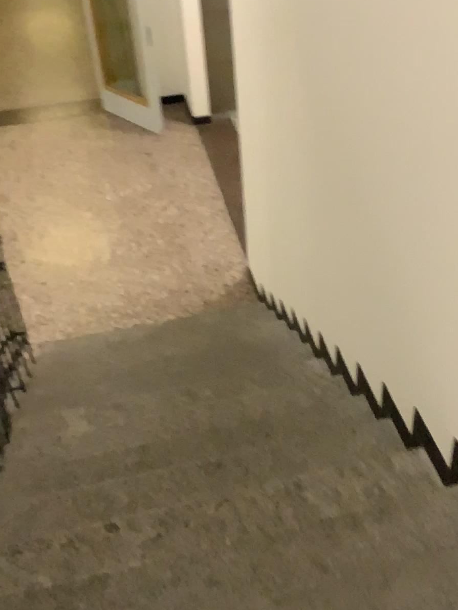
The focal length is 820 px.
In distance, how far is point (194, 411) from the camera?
369 centimetres

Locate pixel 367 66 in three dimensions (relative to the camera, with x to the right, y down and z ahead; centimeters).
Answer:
(48, -83, 282)

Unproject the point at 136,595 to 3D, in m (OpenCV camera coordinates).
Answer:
(-0.25, 0.80, 2.27)

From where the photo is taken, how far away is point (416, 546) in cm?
227

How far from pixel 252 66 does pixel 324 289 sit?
133cm

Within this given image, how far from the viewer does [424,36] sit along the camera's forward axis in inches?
89.3

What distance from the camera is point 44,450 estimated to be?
3.52 metres

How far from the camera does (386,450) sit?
288 cm

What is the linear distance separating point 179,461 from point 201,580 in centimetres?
89

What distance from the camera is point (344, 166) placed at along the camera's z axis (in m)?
3.31

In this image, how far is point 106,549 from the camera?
257 cm

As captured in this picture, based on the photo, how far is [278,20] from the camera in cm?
396

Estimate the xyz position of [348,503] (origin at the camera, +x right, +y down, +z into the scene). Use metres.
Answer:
(0.38, 0.63, 2.60)

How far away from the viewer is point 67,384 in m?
4.44
